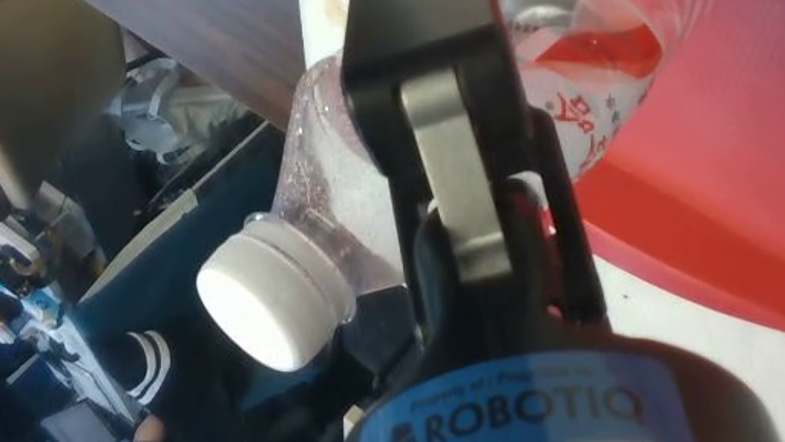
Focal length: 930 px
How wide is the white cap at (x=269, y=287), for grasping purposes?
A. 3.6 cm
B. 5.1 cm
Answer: A
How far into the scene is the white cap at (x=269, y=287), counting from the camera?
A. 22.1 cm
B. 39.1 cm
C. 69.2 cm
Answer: A
